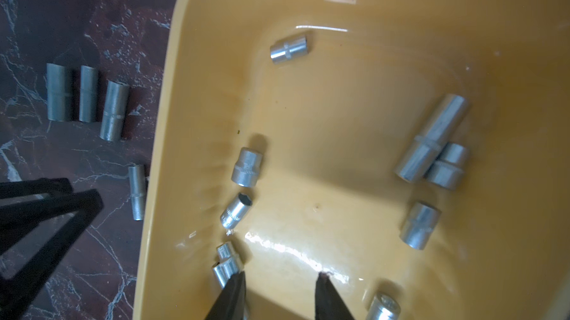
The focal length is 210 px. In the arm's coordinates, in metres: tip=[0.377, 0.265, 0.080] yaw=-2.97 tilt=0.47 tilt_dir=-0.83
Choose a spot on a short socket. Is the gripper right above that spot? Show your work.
Short socket: pixel (245, 175)
Going straight down, the gripper lands at: (301, 231)
Gap right in the image ≈ -0.036 m
Gap up in the image ≈ 0.039 m
Image right, in the arm's axes = (cos(yaw), sin(yaw)) = (cos(-2.97), sin(-2.97)) = (-0.985, -0.171)
Image up, in the arm's axes = (-sin(yaw), cos(yaw)) = (0.171, -0.985)
Move = gap right × image right + gap up × image up = -0.036 × (-0.985, -0.171) + 0.039 × (0.171, -0.985) = (0.042, -0.032) m
New position = tip + move = (0.377, 0.265) + (0.042, -0.032) = (0.419, 0.233) m
Distance to move = √(0.042² + (-0.032)²) = 0.053 m
Lined up (within 0.02 m)? 0.053 ≥ 0.02, so no
